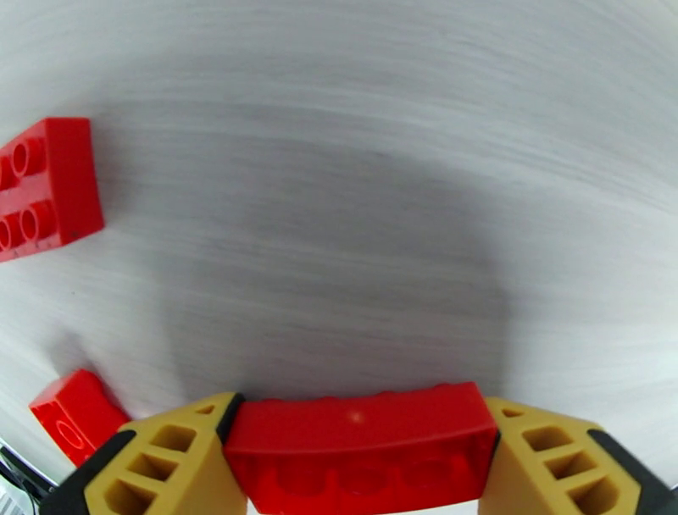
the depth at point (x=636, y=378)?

approx. 3.8 inches

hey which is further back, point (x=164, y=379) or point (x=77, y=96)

point (x=164, y=379)

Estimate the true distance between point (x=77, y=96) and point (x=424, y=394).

approx. 4.8 inches

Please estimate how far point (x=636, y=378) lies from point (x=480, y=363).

approx. 3.2 inches

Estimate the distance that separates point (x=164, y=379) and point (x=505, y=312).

approx. 3.8 inches

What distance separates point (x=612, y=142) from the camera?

approx. 2.9 inches

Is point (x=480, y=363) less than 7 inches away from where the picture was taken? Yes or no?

yes

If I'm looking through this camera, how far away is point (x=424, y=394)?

approx. 3.2 inches

